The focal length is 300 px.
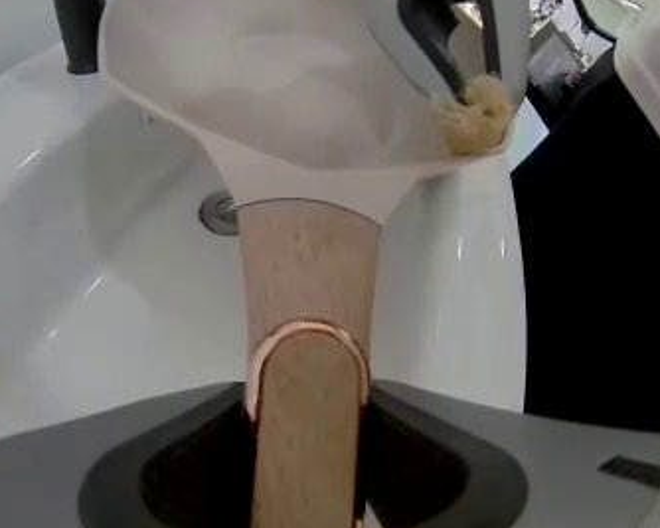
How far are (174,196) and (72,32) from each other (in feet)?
0.554

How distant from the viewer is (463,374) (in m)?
0.127

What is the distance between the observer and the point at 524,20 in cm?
10.1

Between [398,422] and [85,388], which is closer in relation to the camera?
[398,422]

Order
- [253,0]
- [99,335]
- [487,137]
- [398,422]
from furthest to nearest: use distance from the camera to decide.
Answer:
1. [253,0]
2. [99,335]
3. [487,137]
4. [398,422]

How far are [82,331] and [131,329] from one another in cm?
4.0

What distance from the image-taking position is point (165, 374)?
0.187 meters

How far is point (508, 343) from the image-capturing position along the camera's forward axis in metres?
0.135

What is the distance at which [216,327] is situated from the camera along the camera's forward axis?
21.4 cm

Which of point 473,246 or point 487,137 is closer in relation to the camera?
point 487,137

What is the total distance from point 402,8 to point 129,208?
0.254 meters

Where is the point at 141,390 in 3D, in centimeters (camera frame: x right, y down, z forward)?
(-12.8, 9.2, 17.7)

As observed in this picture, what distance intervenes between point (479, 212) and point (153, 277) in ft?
0.800

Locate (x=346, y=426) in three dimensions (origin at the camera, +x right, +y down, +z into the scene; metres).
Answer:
(0.005, 0.046, 0.080)

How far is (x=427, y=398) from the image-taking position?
0.266 feet

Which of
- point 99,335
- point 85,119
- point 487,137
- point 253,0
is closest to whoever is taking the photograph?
point 487,137

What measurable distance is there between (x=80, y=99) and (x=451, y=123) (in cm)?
24.4

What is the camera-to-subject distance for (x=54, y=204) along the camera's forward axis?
0.488 feet

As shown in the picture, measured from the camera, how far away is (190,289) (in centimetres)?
22.2

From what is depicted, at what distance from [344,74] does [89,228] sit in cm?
26.7

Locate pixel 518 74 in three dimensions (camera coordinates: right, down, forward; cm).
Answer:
(9.3, -8.8, 11.5)

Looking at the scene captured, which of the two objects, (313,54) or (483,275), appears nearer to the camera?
(483,275)

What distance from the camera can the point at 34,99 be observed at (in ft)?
0.447
